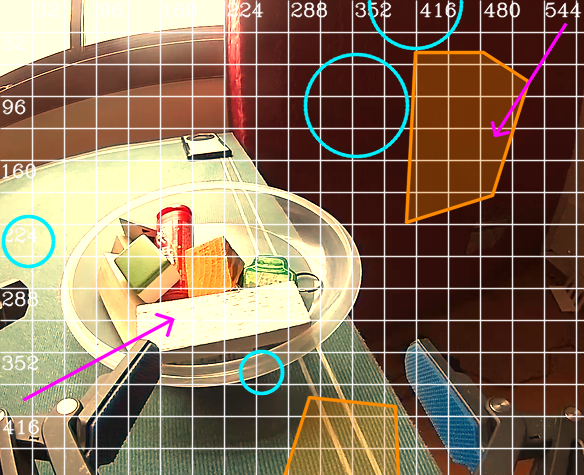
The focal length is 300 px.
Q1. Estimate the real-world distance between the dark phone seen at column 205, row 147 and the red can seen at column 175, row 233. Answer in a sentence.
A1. The dark phone seen at column 205, row 147 and the red can seen at column 175, row 233 are 35.2 cm apart.

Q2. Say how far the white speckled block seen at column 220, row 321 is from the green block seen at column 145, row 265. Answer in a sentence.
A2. Going straight from the white speckled block seen at column 220, row 321 to the green block seen at column 145, row 265 covers 6.3 cm.

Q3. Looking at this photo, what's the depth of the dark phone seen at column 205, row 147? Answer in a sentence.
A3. Relative to the camera, the dark phone seen at column 205, row 147 sits at a depth of 51.7 cm.

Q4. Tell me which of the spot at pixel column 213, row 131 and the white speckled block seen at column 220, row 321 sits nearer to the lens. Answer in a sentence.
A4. Measured from the camera, the closer of the spot at pixel column 213, row 131 and the white speckled block seen at column 220, row 321 is the white speckled block seen at column 220, row 321.

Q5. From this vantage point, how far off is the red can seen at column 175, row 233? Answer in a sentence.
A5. The camera sees the red can seen at column 175, row 233 at a depth of 21.3 cm.

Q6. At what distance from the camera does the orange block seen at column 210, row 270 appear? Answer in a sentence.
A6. The scene depth at the orange block seen at column 210, row 270 is 17.9 cm.

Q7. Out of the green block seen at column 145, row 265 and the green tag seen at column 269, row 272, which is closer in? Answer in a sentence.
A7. Between the green block seen at column 145, row 265 and the green tag seen at column 269, row 272, the one more in the foreground is the green block.

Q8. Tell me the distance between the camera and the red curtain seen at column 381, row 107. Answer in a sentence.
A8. The estimated depth of the red curtain seen at column 381, row 107 from the camera is 61.0 cm.

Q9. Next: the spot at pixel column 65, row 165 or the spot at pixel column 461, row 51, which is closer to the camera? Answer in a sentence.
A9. Weighing the spot at pixel column 65, row 165 against the spot at pixel column 461, row 51 for camera distance, the nearer is the spot at pixel column 65, row 165.

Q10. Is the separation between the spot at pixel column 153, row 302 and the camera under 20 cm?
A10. Yep

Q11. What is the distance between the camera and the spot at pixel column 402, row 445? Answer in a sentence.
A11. The z-distance from the camera to the spot at pixel column 402, row 445 is 12.7 cm.

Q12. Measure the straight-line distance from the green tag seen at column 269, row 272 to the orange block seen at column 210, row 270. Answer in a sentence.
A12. In the real scene, the green tag seen at column 269, row 272 and the orange block seen at column 210, row 270 are separated by 4.8 cm, point to point.

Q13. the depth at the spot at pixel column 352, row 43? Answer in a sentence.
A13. From where the picture was taken, the spot at pixel column 352, row 43 is about 51.9 cm away.

